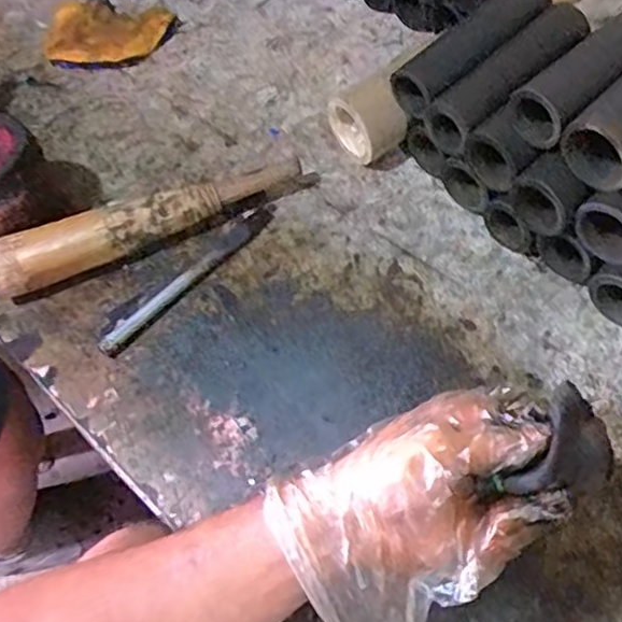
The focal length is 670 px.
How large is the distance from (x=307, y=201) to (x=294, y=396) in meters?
0.202

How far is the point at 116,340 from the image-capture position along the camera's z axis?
56.1cm

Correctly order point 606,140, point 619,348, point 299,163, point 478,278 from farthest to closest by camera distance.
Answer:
point 299,163 → point 478,278 → point 619,348 → point 606,140

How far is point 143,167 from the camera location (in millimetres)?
693

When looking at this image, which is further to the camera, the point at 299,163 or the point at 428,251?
the point at 299,163

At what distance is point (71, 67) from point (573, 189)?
58.7cm

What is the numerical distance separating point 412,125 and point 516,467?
1.239ft

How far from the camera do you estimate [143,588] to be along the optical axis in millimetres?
368

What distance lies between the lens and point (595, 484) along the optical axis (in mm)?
350

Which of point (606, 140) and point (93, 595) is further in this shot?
point (606, 140)

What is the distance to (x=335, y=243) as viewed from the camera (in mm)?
608

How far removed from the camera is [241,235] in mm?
619

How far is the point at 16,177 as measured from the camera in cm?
58.6

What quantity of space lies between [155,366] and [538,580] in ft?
1.069

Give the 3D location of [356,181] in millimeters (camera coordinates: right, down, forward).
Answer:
(45, -127, 651)

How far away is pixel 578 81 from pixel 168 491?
42.4 cm

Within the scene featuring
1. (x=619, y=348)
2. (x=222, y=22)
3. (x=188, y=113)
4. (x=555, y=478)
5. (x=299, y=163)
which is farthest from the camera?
(x=222, y=22)

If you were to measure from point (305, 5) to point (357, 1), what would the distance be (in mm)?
66

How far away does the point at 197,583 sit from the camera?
36.8 centimetres

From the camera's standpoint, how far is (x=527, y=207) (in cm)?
54.2

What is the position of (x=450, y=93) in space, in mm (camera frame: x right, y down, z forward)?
(121, -189, 568)

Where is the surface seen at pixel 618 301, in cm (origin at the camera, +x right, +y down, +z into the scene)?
(24.2, -0.7, 51.0)

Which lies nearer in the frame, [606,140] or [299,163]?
[606,140]
